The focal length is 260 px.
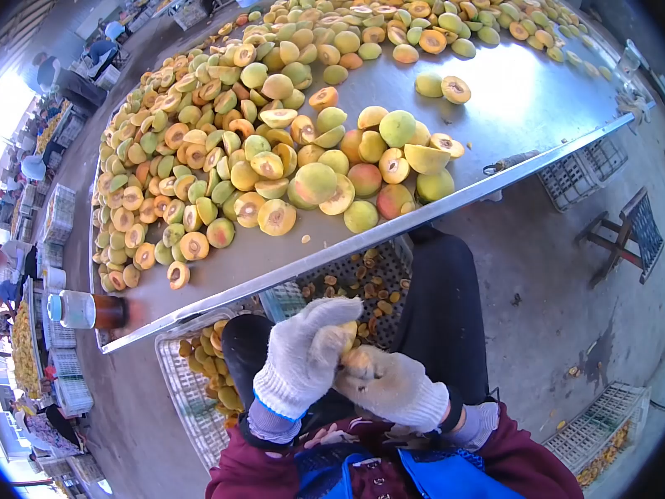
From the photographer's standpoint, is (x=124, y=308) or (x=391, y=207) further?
(x=124, y=308)

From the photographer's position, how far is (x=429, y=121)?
1.415 feet

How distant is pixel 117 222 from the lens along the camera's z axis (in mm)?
495

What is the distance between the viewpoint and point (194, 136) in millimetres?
476

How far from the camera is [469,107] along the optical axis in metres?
0.411

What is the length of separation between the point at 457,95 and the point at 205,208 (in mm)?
540

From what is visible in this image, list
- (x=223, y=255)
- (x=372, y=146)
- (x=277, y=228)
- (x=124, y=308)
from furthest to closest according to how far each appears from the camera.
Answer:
1. (x=124, y=308)
2. (x=223, y=255)
3. (x=277, y=228)
4. (x=372, y=146)

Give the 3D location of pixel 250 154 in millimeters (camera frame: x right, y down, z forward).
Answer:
(-148, -173, 423)

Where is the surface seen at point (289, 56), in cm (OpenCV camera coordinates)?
(-9.5, -44.7, 45.9)

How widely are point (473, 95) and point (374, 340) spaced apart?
0.724 meters

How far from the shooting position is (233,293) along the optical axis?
386mm

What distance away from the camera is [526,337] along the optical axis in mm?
642

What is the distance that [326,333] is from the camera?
19.9 cm

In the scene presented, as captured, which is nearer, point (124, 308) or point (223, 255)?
point (223, 255)

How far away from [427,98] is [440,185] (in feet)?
0.718

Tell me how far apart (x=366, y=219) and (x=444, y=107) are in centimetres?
29.9

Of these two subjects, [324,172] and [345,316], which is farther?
[324,172]

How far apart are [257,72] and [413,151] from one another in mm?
397

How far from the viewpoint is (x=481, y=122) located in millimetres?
399

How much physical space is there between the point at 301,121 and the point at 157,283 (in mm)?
501

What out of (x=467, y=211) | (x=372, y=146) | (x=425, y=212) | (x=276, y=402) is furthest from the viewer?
(x=467, y=211)

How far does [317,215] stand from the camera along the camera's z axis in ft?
1.460

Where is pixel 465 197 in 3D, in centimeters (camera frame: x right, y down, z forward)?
(19.9, -7.7, 33.9)
